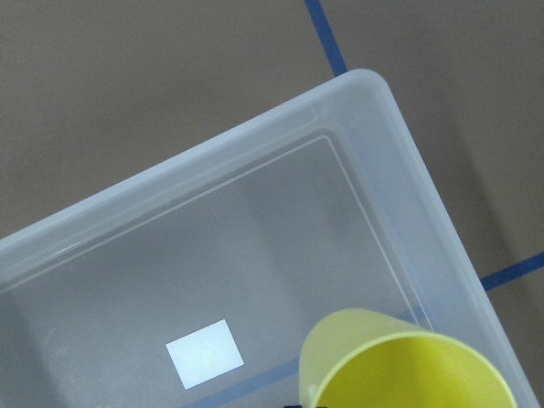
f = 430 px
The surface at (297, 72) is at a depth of 0.292 metres.
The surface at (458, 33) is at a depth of 0.293 metres.
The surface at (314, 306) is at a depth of 0.295 metres.
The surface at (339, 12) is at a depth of 0.292 metres.
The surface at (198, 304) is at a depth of 0.294 metres.
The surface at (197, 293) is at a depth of 0.293 metres.
